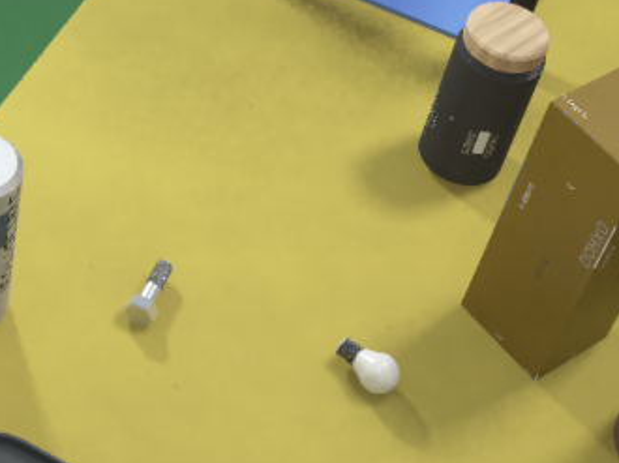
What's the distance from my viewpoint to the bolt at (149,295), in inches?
40.7 in
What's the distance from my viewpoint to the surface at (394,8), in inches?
50.3 in
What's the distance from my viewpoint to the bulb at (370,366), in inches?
40.3 in
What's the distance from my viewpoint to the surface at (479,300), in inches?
42.7 in
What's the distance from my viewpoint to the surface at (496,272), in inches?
41.7 in
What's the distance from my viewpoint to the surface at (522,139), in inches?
48.0 in
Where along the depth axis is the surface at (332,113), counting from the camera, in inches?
47.1 in
